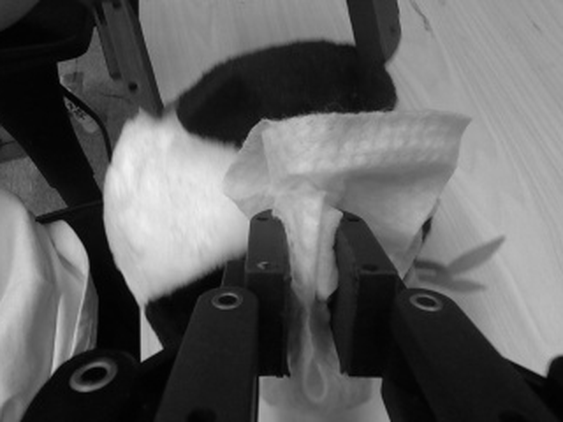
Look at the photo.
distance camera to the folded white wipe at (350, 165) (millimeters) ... 97
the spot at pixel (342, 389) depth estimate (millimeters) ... 88
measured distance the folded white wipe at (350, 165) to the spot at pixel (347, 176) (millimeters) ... 4
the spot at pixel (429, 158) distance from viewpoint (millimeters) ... 104
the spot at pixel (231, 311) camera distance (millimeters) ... 66
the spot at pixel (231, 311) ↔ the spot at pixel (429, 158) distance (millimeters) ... 69
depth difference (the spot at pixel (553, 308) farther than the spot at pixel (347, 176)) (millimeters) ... 121
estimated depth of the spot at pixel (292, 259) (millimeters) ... 91
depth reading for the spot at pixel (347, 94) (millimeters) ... 151
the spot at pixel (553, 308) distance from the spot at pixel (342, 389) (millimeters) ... 194
